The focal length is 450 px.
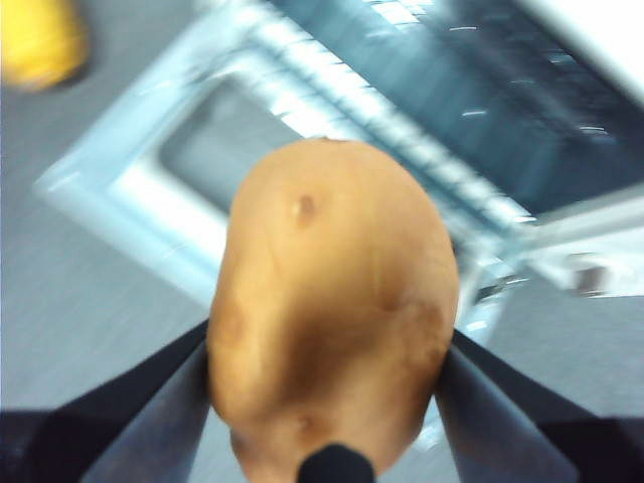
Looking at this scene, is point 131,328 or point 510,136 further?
point 510,136

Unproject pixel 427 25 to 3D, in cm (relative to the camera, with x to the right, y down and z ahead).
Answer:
(7.4, -16.4, 34.9)

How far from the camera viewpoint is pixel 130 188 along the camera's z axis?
0.282 metres

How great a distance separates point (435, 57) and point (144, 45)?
0.218 meters

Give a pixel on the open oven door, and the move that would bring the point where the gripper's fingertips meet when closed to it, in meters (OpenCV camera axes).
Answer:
(152, 192), offset (-0.110, -0.055, 0.149)

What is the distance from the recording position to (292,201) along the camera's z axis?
88 mm

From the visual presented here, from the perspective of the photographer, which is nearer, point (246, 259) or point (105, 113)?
point (246, 259)

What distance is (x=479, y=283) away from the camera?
0.360 metres

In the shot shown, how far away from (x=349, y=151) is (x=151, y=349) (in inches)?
10.21

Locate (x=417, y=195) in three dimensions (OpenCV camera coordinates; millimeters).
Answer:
(19, -10, 98)

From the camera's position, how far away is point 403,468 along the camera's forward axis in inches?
13.08

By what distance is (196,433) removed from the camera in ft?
0.361

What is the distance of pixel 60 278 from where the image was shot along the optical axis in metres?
0.299

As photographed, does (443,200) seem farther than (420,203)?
Yes

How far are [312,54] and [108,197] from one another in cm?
17.0

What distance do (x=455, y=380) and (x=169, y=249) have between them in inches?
10.02

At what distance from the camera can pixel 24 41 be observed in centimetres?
28.3

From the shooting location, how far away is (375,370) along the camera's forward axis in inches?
3.55
